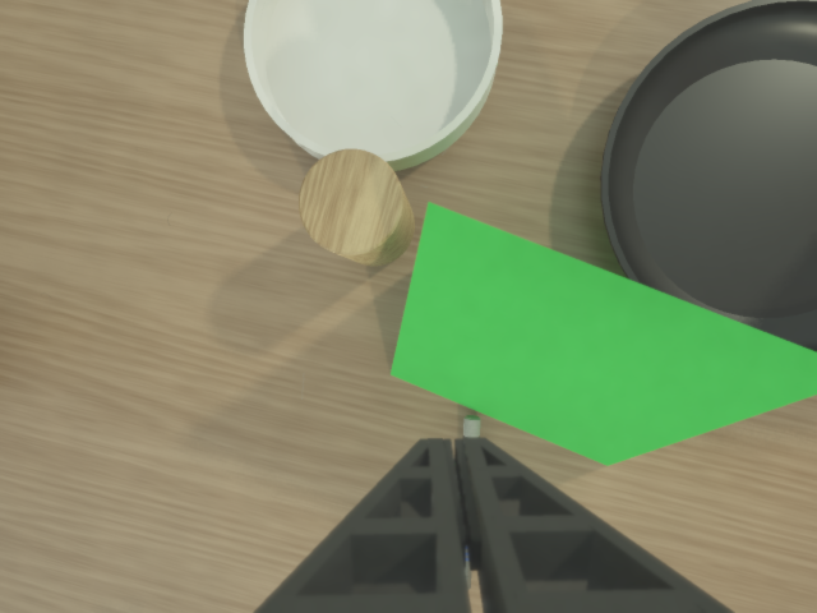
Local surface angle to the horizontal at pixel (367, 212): 0°
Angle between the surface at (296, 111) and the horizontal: 0°
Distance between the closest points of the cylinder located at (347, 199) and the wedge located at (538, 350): 1.7 centimeters
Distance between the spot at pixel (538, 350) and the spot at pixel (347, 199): 10.4 centimeters
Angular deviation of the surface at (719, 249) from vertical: 90°
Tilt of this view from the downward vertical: 5°
